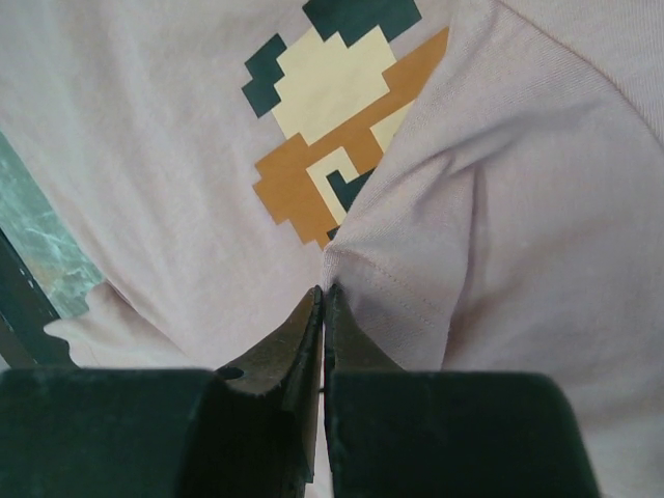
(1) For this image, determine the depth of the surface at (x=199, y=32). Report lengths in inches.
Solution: Somewhere near 6.6 in.
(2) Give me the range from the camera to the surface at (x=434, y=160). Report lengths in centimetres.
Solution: 13.7 cm from the camera.
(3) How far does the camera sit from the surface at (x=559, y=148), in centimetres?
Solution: About 13.3 cm.
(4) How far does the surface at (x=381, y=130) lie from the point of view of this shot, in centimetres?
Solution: 15.3 cm from the camera.
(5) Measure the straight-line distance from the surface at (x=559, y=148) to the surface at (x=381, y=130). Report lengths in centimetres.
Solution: Close to 6.1 cm.
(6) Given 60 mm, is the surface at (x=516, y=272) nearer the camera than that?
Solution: No.
